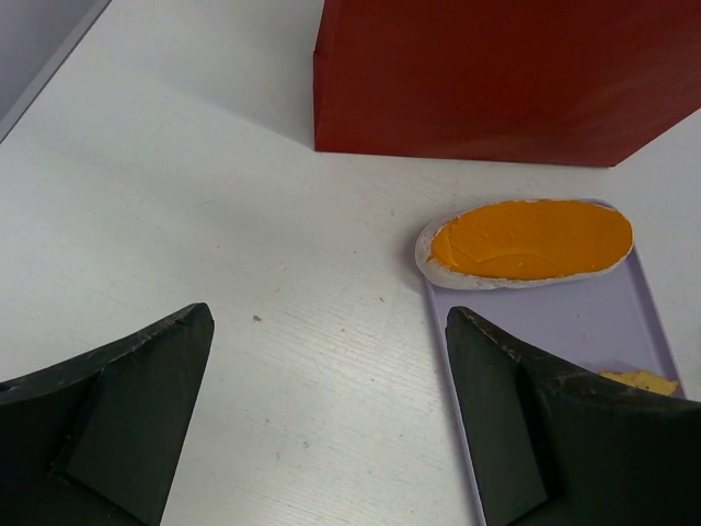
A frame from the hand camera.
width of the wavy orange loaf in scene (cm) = 7
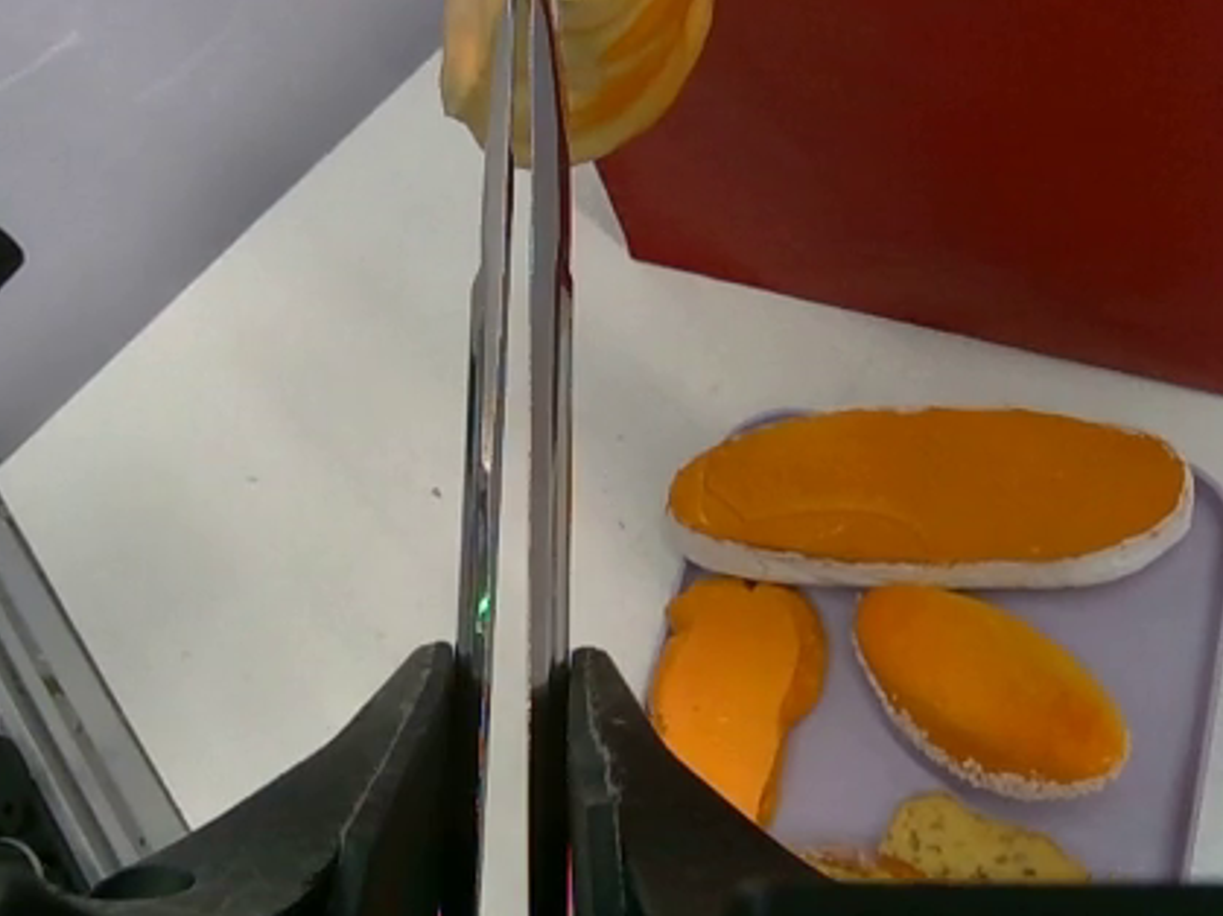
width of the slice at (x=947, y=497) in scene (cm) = 7
